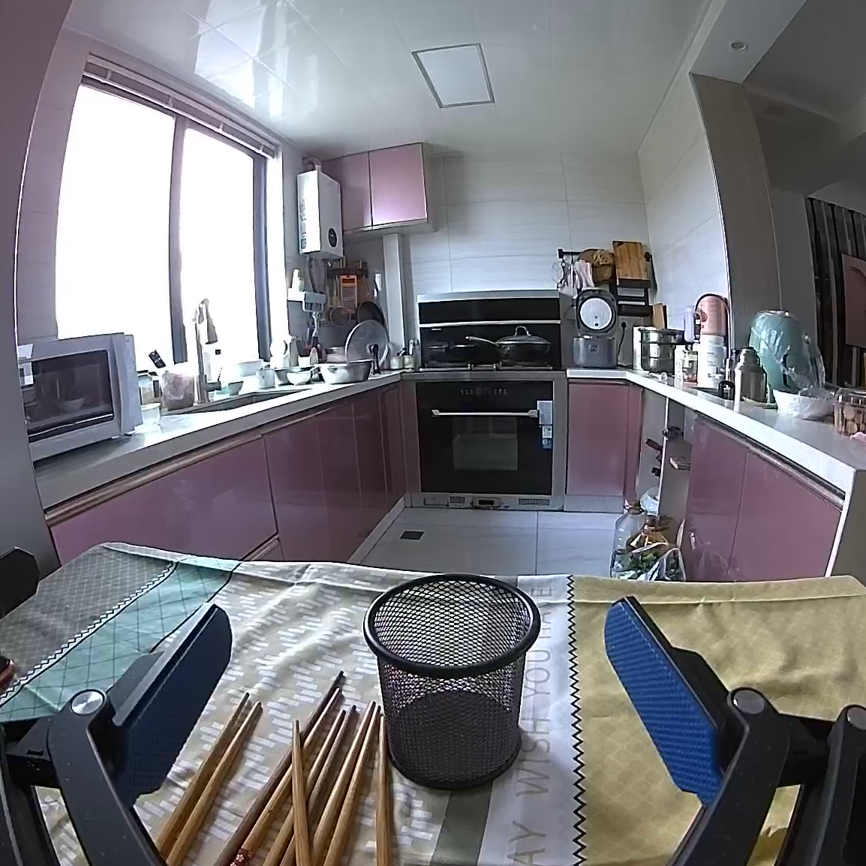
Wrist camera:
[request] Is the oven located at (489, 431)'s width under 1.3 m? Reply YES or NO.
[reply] YES
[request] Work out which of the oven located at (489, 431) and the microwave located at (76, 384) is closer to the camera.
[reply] microwave
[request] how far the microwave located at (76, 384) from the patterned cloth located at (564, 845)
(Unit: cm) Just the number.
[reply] 109
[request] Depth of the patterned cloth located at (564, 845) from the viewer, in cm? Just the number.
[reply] 17
